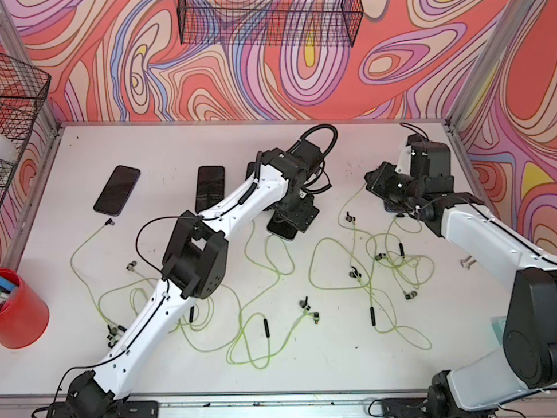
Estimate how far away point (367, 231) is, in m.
1.001
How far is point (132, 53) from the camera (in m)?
1.092
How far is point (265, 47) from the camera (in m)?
1.087
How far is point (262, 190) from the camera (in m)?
0.728
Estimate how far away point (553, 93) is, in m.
0.876
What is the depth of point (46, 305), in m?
0.888
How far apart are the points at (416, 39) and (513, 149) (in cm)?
35.3
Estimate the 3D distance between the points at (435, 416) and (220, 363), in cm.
38.3
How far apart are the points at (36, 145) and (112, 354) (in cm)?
72.8
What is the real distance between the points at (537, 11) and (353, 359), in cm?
85.4
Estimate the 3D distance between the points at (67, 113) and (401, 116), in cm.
99.7
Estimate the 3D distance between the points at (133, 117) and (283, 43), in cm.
48.9
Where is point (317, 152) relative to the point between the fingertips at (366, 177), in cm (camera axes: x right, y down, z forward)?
-12.1, -5.4, -6.2
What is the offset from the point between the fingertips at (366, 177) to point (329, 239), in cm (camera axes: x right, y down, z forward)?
-6.9, 14.8, 5.8
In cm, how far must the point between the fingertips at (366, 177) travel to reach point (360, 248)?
17.4
